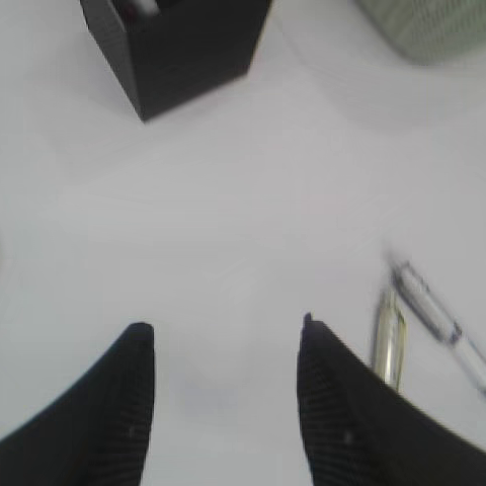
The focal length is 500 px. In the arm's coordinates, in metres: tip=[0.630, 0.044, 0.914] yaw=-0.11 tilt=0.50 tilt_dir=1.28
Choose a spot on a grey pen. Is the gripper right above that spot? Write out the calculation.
Grey pen: at (412, 288)
Spot straight below the gripper: (196, 318)
Gap right in the image ≈ 0.120 m
Gap up in the image ≈ 0.017 m
Image right, in the arm's axes = (cos(yaw), sin(yaw)) = (cos(-0.11), sin(-0.11)) = (0.994, -0.110)
Image up, in the arm's axes = (-sin(yaw), cos(yaw)) = (0.110, 0.994)
Move = gap right × image right + gap up × image up = 0.120 × (0.994, -0.110) + 0.017 × (0.110, 0.994) = (0.121, 0.004) m
Target = tip + move = (0.630, 0.044) + (0.121, 0.004) = (0.751, 0.048) m
Length of the move = √(0.121² + 0.004²) = 0.121 m
Lined up (within 0.02 m)? 0.121 ≥ 0.02, so no
